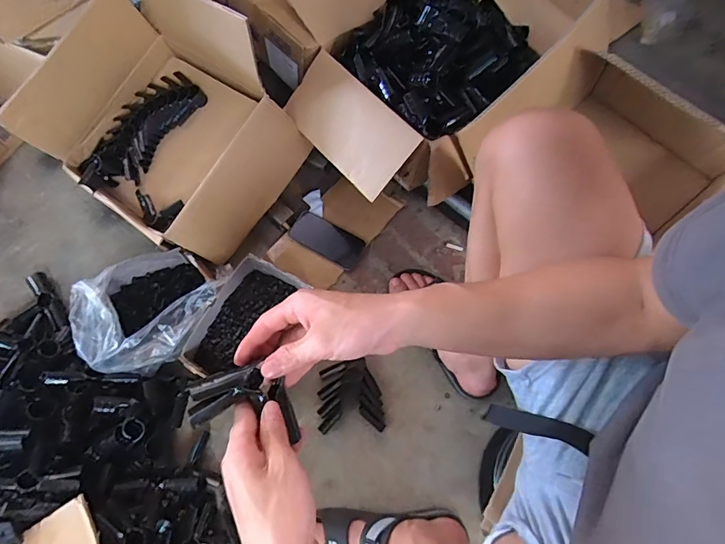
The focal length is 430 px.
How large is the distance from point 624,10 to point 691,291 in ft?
3.340

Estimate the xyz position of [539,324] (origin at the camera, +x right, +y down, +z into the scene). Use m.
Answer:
(0.149, 0.043, 0.385)

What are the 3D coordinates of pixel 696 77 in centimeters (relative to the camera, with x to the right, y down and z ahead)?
(78.1, -46.1, 104.8)

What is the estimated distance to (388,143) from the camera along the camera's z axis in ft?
2.339

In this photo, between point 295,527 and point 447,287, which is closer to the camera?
point 295,527

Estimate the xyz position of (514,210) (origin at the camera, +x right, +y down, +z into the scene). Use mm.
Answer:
(160, -67, 469)

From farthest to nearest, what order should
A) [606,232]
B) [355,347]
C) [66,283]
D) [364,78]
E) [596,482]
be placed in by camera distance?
1. [66,283]
2. [364,78]
3. [606,232]
4. [596,482]
5. [355,347]

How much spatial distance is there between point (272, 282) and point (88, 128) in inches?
18.54

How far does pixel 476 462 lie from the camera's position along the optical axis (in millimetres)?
738

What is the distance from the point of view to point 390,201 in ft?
2.933

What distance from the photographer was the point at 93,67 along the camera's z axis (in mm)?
729

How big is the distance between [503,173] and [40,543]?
2.433ft

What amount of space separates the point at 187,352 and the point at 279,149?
386 mm

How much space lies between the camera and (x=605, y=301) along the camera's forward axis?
0.378m

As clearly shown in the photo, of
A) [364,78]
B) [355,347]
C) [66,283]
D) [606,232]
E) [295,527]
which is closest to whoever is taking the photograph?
[295,527]

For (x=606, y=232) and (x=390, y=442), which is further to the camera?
(x=390, y=442)

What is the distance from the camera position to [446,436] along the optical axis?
752mm

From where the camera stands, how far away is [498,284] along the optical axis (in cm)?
38.8

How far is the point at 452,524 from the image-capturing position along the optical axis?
2.146 feet

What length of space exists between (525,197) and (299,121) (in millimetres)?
476

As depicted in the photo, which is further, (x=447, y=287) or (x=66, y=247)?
(x=66, y=247)

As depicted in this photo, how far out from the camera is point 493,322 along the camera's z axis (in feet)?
1.266

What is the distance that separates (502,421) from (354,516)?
0.950 ft
